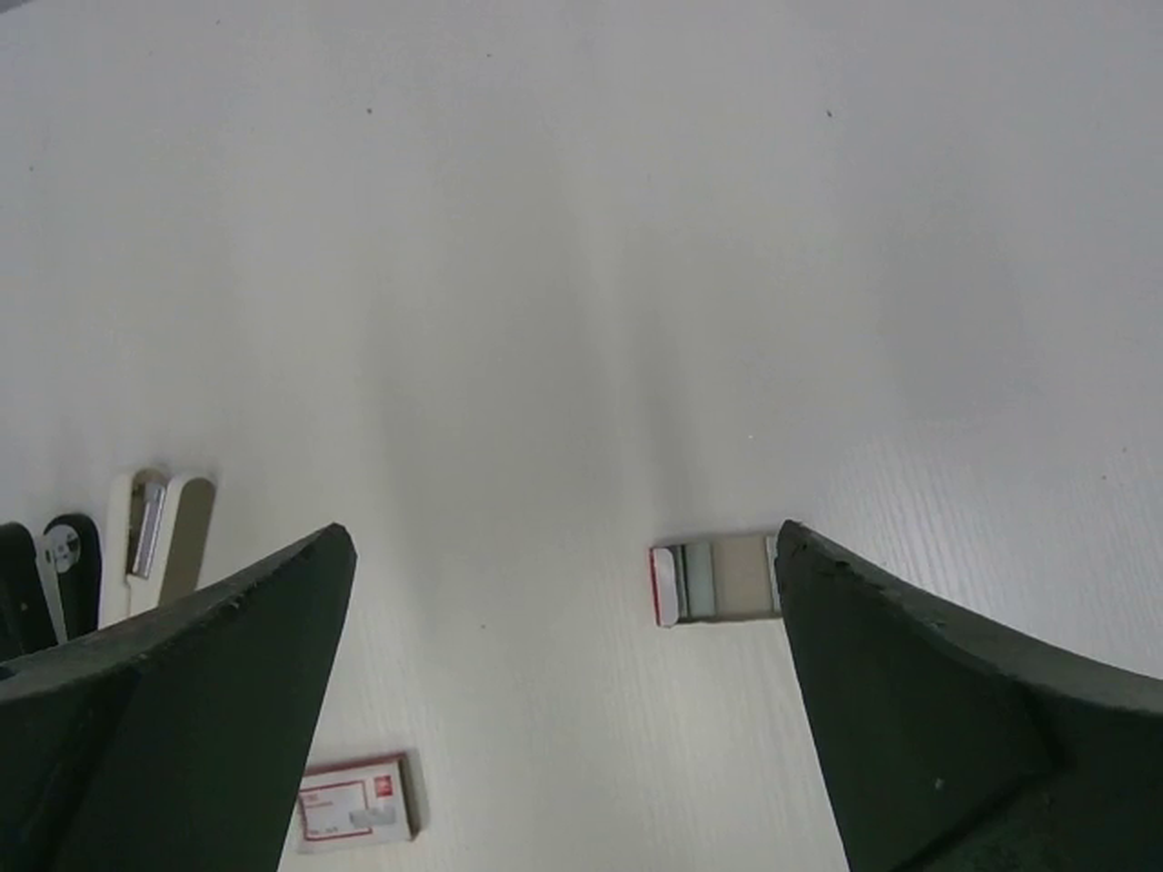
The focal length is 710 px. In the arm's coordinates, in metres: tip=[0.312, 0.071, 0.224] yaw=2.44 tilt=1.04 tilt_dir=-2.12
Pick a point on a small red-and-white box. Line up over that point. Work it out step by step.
Small red-and-white box: at (353, 803)
Going straight down, the gripper lands at: (675, 544)
Gap right in the image ≈ -0.168 m
Gap up in the image ≈ -0.133 m
Image right, in the arm's axes = (cos(yaw), sin(yaw)) = (cos(2.44), sin(2.44)) = (-0.764, 0.645)
Image up, in the arm's axes = (-sin(yaw), cos(yaw)) = (-0.645, -0.764)
Move = gap right × image right + gap up × image up = -0.168 × (-0.764, 0.645) + (-0.133) × (-0.645, -0.764) = (0.214, -0.007) m
Target = tip + move = (0.312, 0.071) + (0.214, -0.007) = (0.526, 0.064) m
Distance to move = √(0.214² + (-0.007)²) = 0.214 m
Lined up to begin with (within 0.02 m)? 0.214 ≥ 0.02, so no
